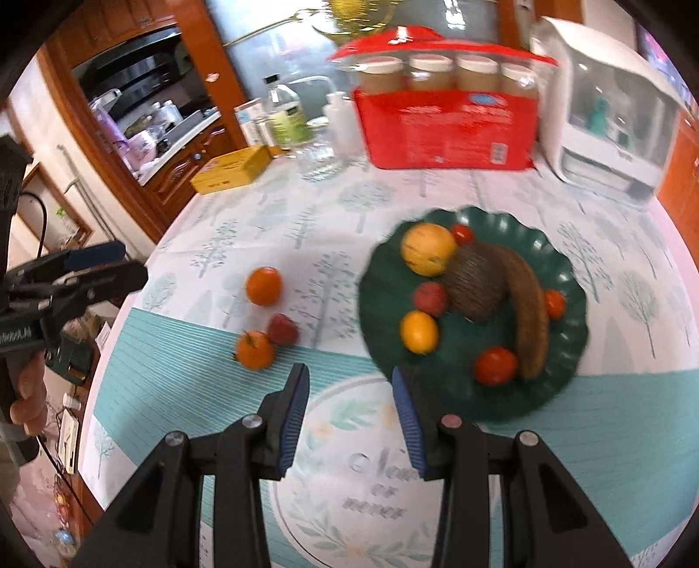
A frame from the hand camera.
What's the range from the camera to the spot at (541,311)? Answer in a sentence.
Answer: The spot at (541,311) has a depth from the camera of 0.191 m.
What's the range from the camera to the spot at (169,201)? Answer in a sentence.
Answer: The spot at (169,201) has a depth from the camera of 1.114 m.
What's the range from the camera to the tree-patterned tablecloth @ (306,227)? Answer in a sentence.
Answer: The tree-patterned tablecloth @ (306,227) has a depth from the camera of 0.369 m.
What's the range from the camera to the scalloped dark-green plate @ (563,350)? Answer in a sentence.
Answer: The scalloped dark-green plate @ (563,350) has a depth from the camera of 0.183 m.
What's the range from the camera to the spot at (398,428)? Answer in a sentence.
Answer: The spot at (398,428) has a depth from the camera of 0.207 m.
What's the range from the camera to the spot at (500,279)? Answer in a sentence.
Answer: The spot at (500,279) has a depth from the camera of 0.203 m.
